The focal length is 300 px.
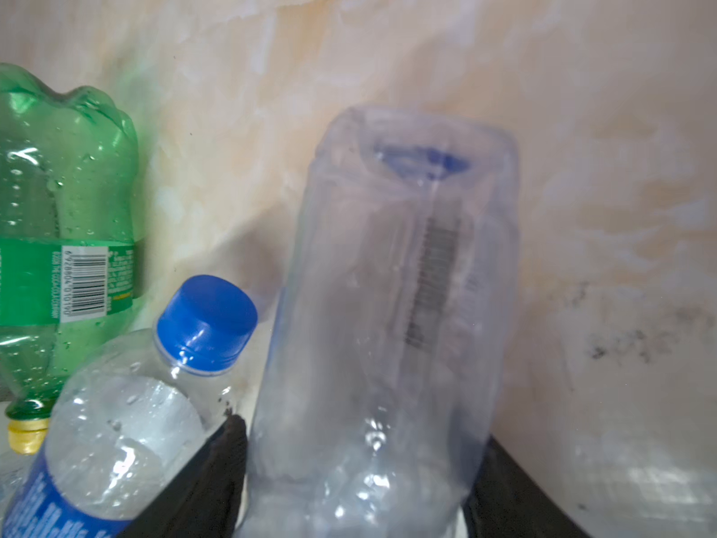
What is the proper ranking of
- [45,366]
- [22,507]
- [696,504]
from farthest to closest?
[45,366] → [22,507] → [696,504]

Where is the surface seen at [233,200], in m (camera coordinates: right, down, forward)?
(-0.058, -0.030, 0.136)

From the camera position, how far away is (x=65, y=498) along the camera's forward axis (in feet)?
0.32

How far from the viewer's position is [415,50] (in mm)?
100

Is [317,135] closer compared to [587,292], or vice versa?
[587,292]

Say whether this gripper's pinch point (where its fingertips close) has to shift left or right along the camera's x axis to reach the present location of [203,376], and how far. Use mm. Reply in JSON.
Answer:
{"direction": "left", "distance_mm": 49}

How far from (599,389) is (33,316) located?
20.2cm

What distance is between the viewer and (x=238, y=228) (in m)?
0.14

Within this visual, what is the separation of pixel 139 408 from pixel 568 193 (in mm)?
146

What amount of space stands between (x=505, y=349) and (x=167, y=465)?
0.12 m

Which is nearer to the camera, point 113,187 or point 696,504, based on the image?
point 696,504

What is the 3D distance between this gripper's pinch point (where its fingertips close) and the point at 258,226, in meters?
0.08

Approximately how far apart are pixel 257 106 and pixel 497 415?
5.61 inches

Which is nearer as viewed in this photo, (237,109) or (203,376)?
(203,376)

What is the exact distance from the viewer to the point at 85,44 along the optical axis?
18.4 centimetres

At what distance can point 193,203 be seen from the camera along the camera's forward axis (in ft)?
0.48

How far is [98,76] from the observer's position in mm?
178

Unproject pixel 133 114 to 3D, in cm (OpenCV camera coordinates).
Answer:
(-12.9, -8.3, 16.5)

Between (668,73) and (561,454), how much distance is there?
97 mm

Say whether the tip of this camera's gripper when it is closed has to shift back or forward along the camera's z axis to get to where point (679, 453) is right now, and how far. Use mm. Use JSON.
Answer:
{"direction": "back", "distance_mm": 17}

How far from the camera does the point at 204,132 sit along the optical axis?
0.467ft

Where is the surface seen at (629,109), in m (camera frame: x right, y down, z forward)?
(0.070, -0.039, 0.079)

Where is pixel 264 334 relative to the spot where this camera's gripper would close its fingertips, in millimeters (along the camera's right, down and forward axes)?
(-37, -20, 36)

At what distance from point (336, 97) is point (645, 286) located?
0.11 m

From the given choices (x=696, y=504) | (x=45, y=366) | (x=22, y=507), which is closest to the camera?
(x=696, y=504)

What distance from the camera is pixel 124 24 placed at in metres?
0.17

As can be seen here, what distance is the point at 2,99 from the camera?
0.388 feet
